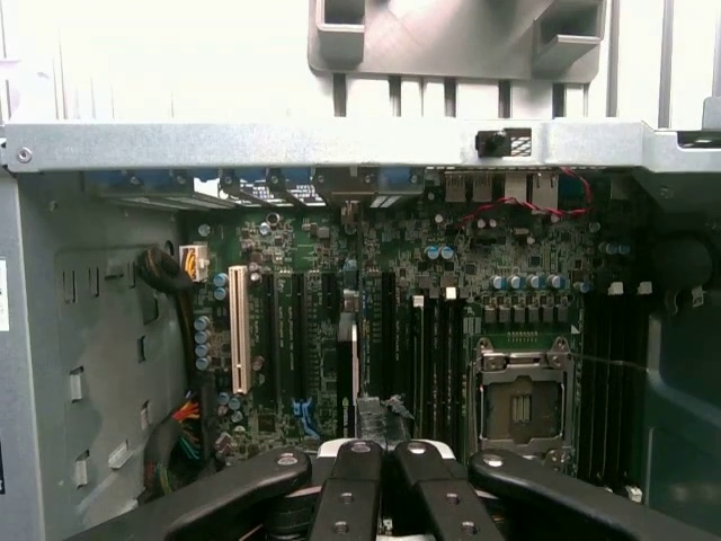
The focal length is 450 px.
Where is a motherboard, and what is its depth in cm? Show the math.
Position in the image: (434, 304)
Edge pixels: (195, 312), (582, 321)
Span in pixels = √((582 − 195)² + (321 − 312)²) = 387 px
Real span ≈ 27.3 cm
Depth = focal length × real span ÷ span in pixels = 450 × 27.3 ÷ 387 = 31.7 cm
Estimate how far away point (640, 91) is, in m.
0.32
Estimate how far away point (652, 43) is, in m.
0.32
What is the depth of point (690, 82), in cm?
32.2
